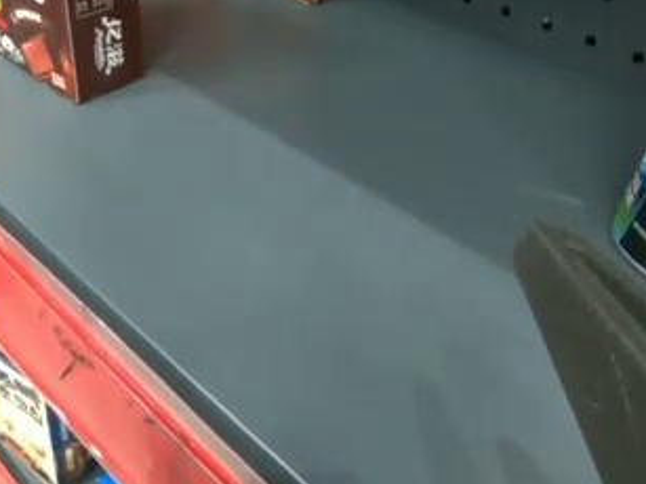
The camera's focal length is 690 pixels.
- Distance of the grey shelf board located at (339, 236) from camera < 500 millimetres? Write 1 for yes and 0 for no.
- 1
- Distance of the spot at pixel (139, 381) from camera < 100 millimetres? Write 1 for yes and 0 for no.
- 0
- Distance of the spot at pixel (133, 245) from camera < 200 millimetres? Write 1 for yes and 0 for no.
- 0
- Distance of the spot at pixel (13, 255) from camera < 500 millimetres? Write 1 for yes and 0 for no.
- 1
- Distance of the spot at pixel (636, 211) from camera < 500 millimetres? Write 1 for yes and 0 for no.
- 1
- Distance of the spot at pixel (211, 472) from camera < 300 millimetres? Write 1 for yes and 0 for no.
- 1
